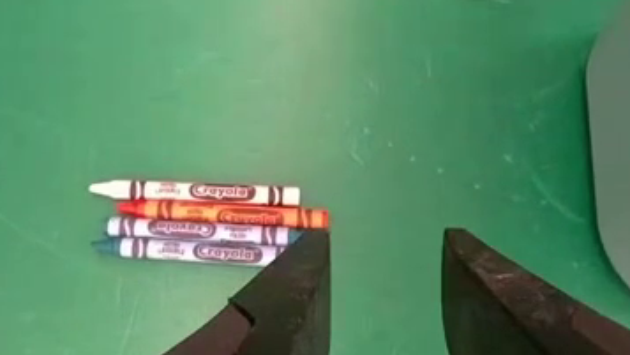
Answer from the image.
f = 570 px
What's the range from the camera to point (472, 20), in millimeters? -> 298 mm.
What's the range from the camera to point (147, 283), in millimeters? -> 249 mm.
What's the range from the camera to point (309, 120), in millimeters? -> 276 mm.
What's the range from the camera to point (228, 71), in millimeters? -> 284 mm.
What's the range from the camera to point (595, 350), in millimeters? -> 62 mm.
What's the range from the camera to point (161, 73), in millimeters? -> 283 mm.
